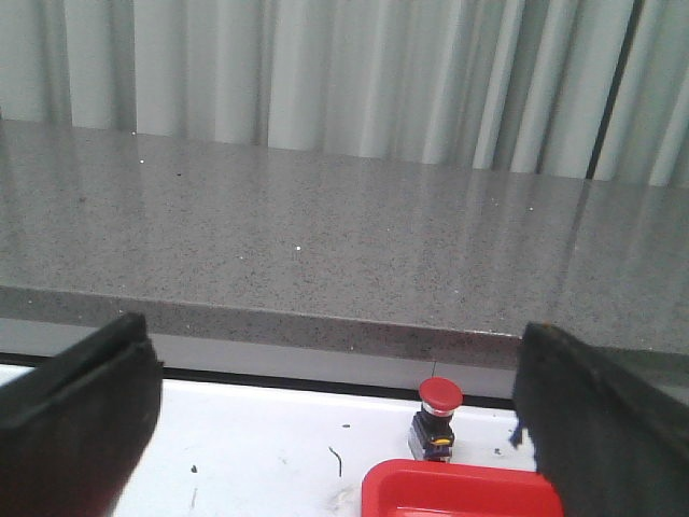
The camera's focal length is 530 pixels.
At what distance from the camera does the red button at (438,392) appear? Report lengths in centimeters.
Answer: 47.0 centimeters.
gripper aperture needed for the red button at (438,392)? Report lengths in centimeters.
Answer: 3.6 centimeters.
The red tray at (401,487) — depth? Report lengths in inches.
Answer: 17.4 inches.
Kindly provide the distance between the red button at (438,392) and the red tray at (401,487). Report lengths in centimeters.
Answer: 8.4 centimeters.
